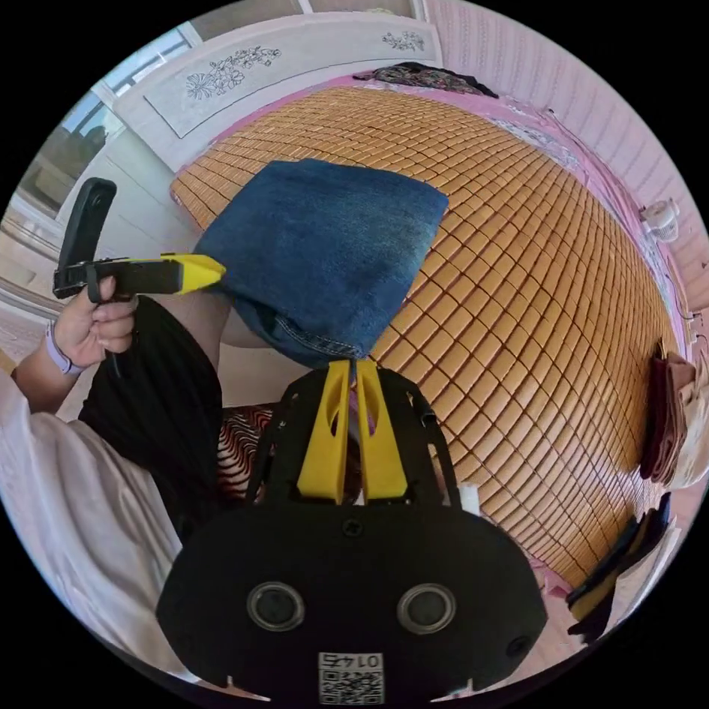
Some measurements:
Query: From this vantage point, how far off is pixel <385, 455> (inches)? Answer in a sentence.
Result: The camera sees pixel <385, 455> at a depth of 3 inches.
Query: From this vantage point, how far off is pixel <307, 496> (inches)? Answer in a sentence.
Result: The camera sees pixel <307, 496> at a depth of 2 inches.
Query: From this vantage point, how far off is pixel <309, 516> (inches)? Answer in a sentence.
Result: The camera sees pixel <309, 516> at a depth of 2 inches.
Query: From this vantage point, how far off is pixel <328, 509> (inches)? Answer in a sentence.
Result: The camera sees pixel <328, 509> at a depth of 2 inches.
Query: If you measured from the camera, would pixel <401, 472> or pixel <234, 527> be closer? Answer in a sentence.
Result: Of pixel <401, 472> and pixel <234, 527>, nearest the camera position is pixel <234, 527>.
Query: Give the 3D distance separating pixel <401, 472> and pixel <328, 509>. [inches] Answer in a sentence.
Result: The straight-line distance between pixel <401, 472> and pixel <328, 509> is 1 inch.
